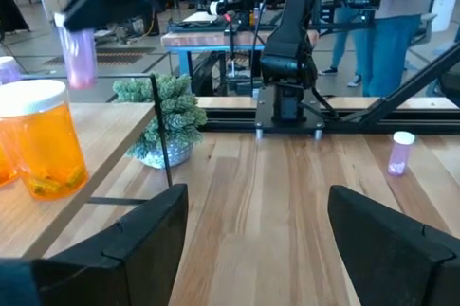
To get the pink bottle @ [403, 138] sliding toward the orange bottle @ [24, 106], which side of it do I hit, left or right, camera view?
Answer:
Right.
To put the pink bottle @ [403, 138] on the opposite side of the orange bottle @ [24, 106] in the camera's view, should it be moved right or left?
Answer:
Left.
